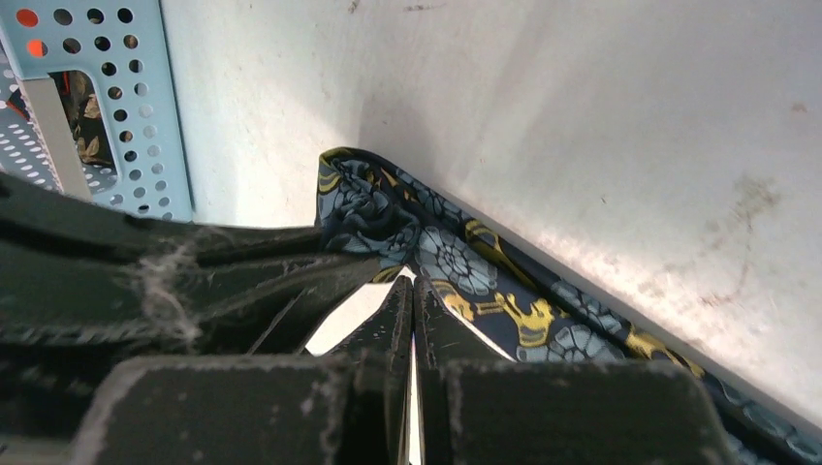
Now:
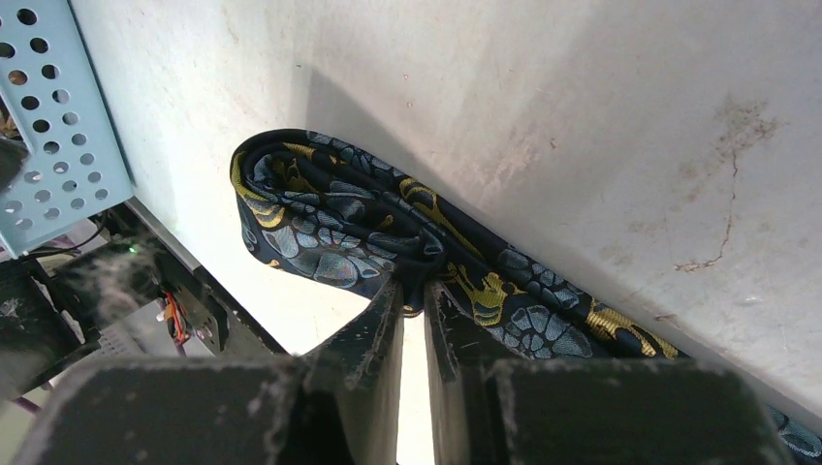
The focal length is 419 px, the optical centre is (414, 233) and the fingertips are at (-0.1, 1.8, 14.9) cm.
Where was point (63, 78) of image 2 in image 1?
[145, 73]
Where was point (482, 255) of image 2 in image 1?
[535, 285]
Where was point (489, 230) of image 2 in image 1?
[543, 265]
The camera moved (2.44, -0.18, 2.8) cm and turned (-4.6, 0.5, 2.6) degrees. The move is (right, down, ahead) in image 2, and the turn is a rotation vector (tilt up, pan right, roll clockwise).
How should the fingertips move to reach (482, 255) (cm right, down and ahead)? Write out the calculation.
In image 1: (535, 285)
Lens distortion: small
Corrected for the turn = (535, 285) rotated by (4.6, -0.5, -2.6) degrees = (532, 246)
Disparity in x = 532 - 482 = 50 px
Pixels from centre = 532 - 414 = 118 px
Depth = (focal length * move right - pixels from centre * move ahead) / disparity = (419 * 2.44 - 118 * 2.8) / 50 = (1022.36 - 330.4) / 50 = 691.96 / 50 = 13.8 cm
Right of the camera = (x - centre x) * depth / focal length = (482 - 414) * 13.8 / 419 = 2.2 cm
Down from the camera = (y - centre y) * depth / focal length = (255 - 233) * 13.8 / 419 = 0.7 cm
Offset = (right, down, depth) - fingertips = (2.2, 0.7, 13.8) - (-0.1, 1.8, 14.9) = (2.3, -1.1, -1.1) cm
Would closing now pinch that exact spot? maybe
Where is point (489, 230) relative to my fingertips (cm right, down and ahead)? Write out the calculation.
In image 1: (543, 265)
Lens distortion: small
Corrected for the turn = (543, 265) rotated by (4.6, -0.5, -2.6) degrees = (539, 226)
Disparity in x = 539 - 489 = 50 px
Pixels from centre = 539 - 414 = 125 px
Depth = (focal length * move right - pixels from centre * move ahead) / disparity = (419 * 2.44 - 125 * 2.8) / 50 = (1022.36 - 350) / 50 = 672.36 / 50 = 13.4 cm
Right of the camera = (x - centre x) * depth / focal length = (489 - 414) * 13.4 / 419 = 2.4 cm
Down from the camera = (y - centre y) * depth / focal length = (230 - 233) * 13.4 / 419 = -0.1 cm
Offset = (right, down, depth) - fingertips = (2.4, -0.1, 13.4) - (-0.1, 1.8, 14.9) = (2.5, -1.9, -1.5) cm
Would closing now pinch that exact spot? no
